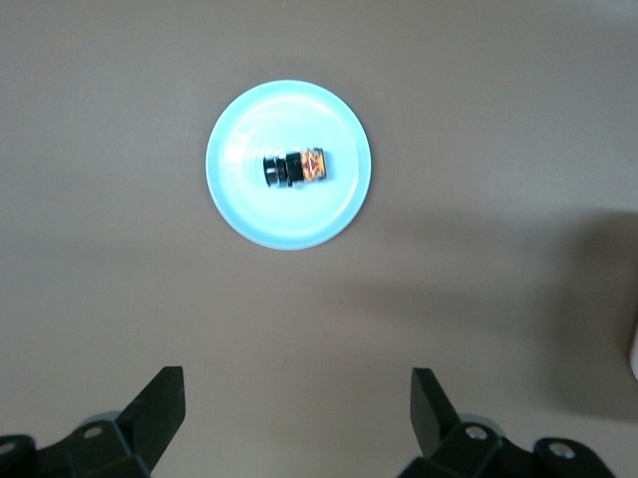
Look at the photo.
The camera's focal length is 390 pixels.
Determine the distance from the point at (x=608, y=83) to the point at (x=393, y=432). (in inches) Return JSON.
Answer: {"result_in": 18.8}
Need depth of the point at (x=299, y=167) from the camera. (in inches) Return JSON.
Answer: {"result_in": 16.5}
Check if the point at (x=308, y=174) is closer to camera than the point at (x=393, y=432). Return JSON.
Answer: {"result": true}
